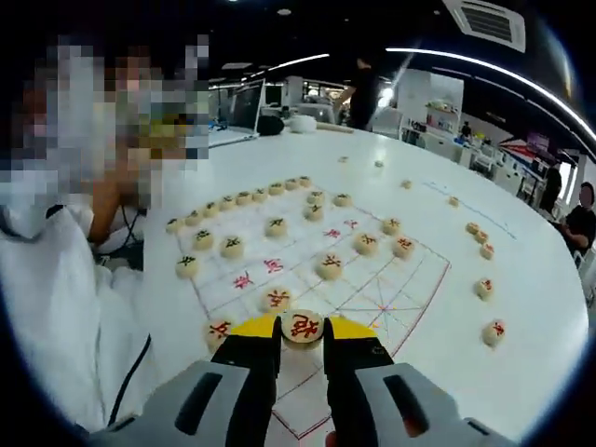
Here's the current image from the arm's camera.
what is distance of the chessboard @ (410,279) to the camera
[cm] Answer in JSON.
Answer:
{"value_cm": 18.0}
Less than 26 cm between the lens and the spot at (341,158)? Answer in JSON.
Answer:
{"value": false}
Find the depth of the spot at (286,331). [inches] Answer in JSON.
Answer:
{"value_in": 4.0}
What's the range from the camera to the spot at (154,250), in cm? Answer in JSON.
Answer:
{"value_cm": 20.2}
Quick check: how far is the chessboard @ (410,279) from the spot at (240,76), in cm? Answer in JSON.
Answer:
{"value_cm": 620.5}
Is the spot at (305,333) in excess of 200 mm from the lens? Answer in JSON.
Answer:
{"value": false}
